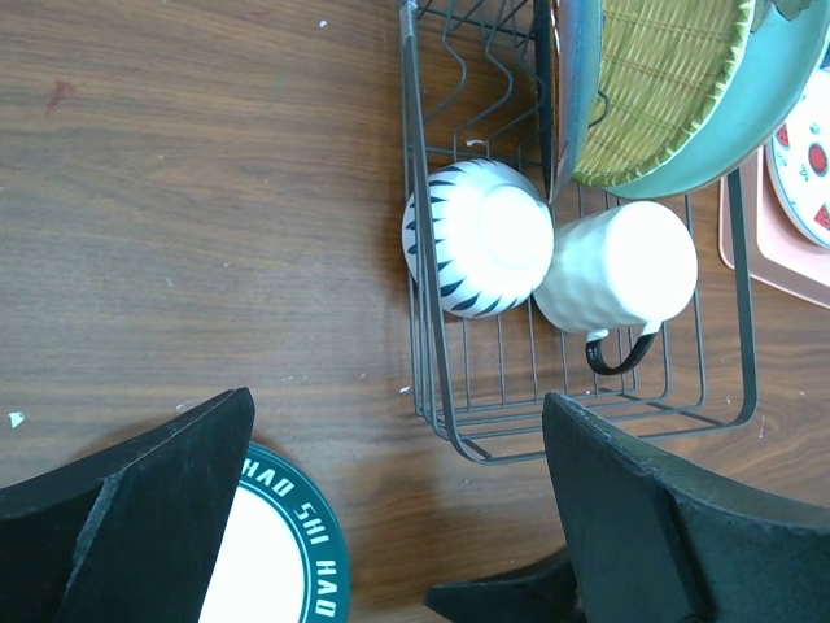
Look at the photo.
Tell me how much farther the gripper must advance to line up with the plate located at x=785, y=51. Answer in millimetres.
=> 235 mm
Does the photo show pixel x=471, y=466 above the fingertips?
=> no
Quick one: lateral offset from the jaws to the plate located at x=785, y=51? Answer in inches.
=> 8.9 in to the right
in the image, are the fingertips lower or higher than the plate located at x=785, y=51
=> lower
